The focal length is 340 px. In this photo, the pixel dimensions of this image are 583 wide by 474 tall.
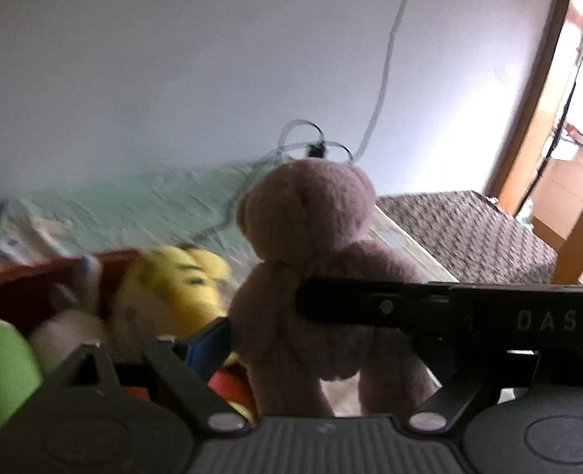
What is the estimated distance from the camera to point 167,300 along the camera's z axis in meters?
0.225

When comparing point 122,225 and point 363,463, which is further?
point 122,225

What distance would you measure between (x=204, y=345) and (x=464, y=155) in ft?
4.089

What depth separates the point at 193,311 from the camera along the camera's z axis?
222 millimetres

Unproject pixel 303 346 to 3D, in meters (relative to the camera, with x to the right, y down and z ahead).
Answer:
(0.004, 0.040, 0.120)

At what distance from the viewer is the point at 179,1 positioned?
0.486m

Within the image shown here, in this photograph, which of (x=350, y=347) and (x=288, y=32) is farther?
(x=288, y=32)

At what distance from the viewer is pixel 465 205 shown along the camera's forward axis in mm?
1114

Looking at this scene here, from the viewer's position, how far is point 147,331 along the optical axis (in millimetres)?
224

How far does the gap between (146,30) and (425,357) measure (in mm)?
644

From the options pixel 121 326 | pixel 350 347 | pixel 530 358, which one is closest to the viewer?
pixel 530 358

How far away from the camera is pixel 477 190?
4.240 feet

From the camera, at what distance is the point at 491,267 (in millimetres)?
821

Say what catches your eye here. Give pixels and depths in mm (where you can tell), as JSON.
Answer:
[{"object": "red box", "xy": [18, 287]}, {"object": "yellow striped plush", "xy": [175, 282], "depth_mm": 230}]

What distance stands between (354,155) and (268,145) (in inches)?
10.15

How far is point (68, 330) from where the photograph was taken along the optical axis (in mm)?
207

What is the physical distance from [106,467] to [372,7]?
0.846 m

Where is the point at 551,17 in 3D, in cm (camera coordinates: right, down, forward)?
(99.6, -88.5, 84.6)
